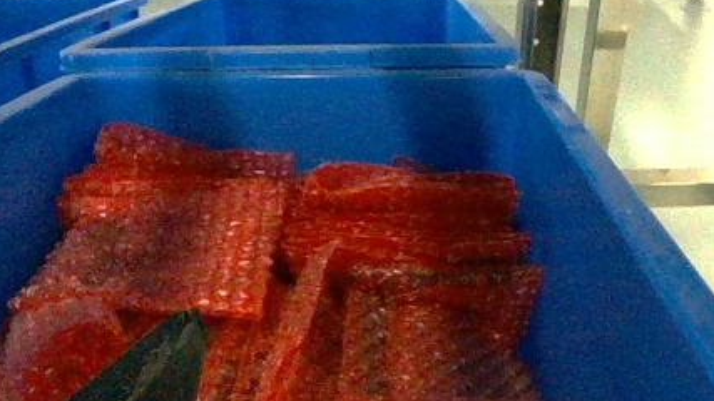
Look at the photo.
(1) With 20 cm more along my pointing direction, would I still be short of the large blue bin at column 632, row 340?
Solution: No.
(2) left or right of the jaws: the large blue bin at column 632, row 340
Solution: right
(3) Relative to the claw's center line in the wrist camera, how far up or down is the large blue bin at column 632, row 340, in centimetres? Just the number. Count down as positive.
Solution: +10.0
